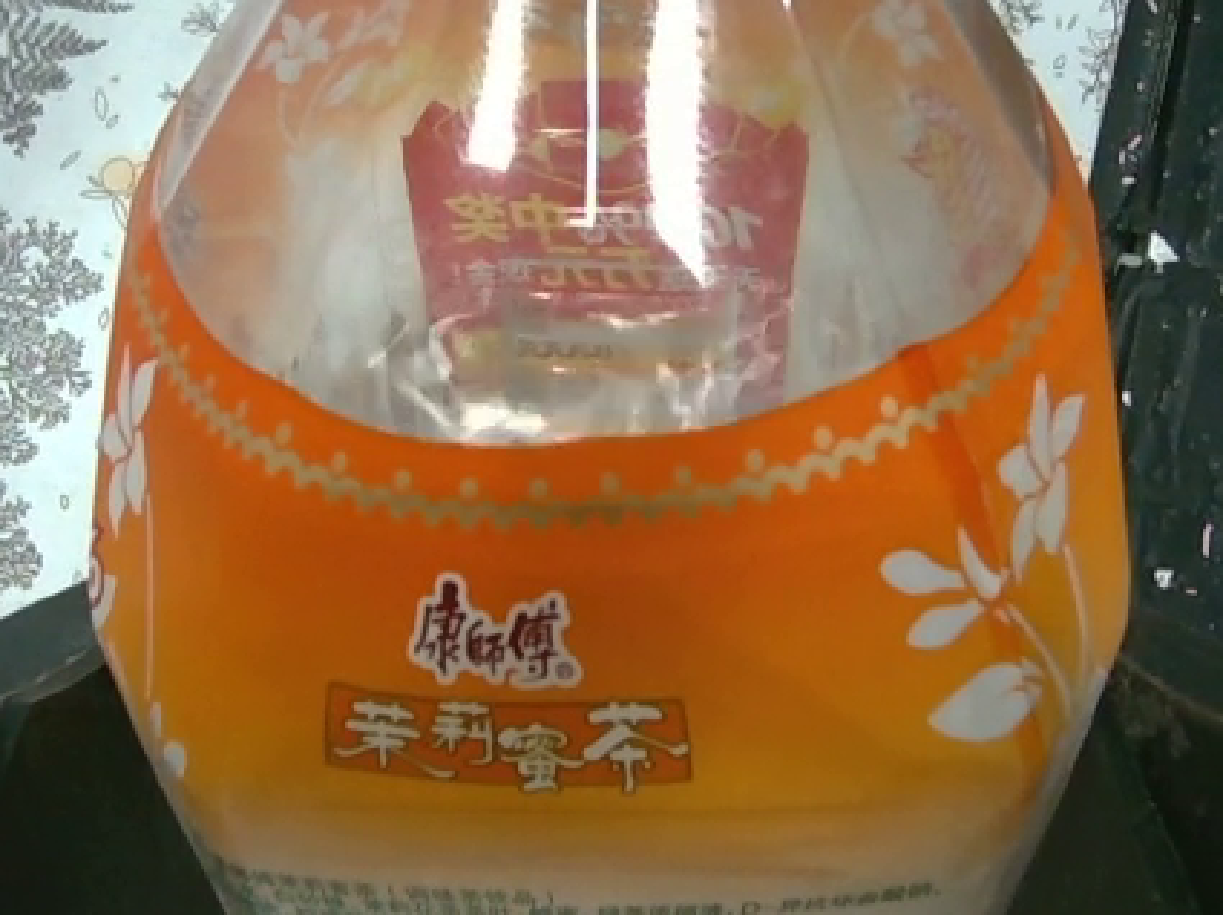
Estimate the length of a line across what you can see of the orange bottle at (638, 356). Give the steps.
Actual size ≈ 6.6 cm
Opposite edges: (113, 356), (1106, 356)
Size in the image = 1106 - 113 = 993 px
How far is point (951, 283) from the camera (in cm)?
6.8
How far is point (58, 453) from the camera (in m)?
0.301
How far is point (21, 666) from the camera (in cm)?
8.1
